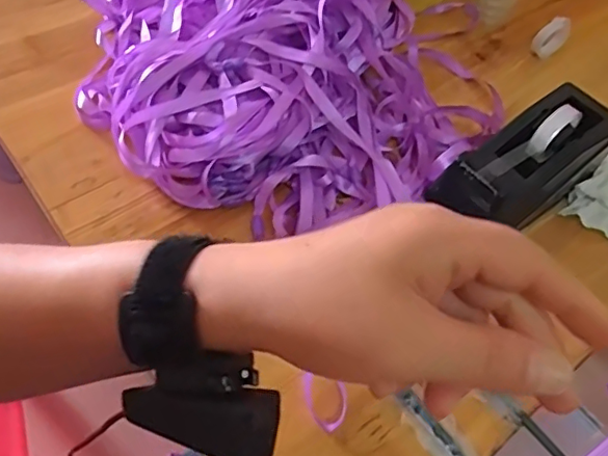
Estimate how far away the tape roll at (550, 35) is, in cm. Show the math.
Endpoints: (534, 55), (569, 20)
Real span: about 5.0 cm
Span in pixels = sqrt((569 - 534)^2 + (55 - 20)^2) = 49 px
Focal length: about 580 px
Depth = focal length * real span / span in pixels = 580 * 5.0 / 49 = 59.2 cm
